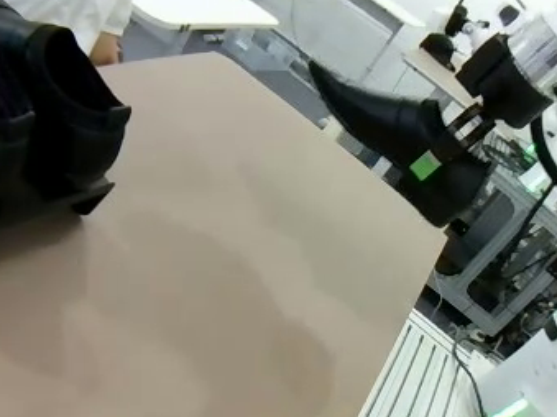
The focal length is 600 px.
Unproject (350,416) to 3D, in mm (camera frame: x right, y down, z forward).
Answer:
(75, 218, 601)

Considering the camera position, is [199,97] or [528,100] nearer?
[528,100]

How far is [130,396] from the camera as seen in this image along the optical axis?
1.561ft

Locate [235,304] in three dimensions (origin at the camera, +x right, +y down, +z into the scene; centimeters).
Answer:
(-4.7, 10.3, 64.0)

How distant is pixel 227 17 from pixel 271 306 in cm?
99.0

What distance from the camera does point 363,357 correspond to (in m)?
0.693

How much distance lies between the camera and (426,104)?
68.3 centimetres

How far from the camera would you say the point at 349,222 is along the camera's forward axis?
938 mm

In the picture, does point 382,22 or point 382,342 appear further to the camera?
point 382,22

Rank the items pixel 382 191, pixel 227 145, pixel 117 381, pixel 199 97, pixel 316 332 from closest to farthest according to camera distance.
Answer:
pixel 117 381 < pixel 316 332 < pixel 227 145 < pixel 199 97 < pixel 382 191

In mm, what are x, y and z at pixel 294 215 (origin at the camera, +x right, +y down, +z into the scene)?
(23, 10, 854)

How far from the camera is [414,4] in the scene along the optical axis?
4.179 m

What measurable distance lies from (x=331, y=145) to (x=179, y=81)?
1.047ft

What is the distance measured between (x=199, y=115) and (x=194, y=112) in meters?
0.011

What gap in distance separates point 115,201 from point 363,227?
1.421ft

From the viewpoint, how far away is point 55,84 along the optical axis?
1.534 ft

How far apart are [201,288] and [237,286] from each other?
5.2 cm

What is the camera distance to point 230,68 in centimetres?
116.7

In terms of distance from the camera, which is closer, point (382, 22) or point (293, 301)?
point (293, 301)

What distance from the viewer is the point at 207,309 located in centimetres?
61.1

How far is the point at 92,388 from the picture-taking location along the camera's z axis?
0.461 meters

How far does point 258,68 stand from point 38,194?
12.592 feet

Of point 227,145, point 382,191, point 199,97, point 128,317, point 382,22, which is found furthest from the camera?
point 382,22
